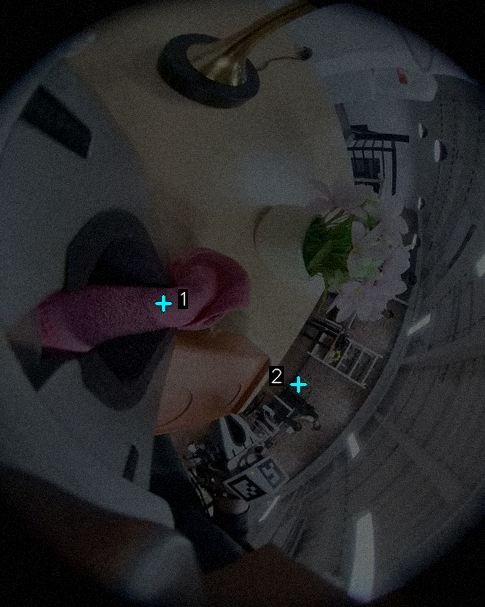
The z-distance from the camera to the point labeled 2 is 423.7 cm.
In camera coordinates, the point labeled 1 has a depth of 8.6 cm.
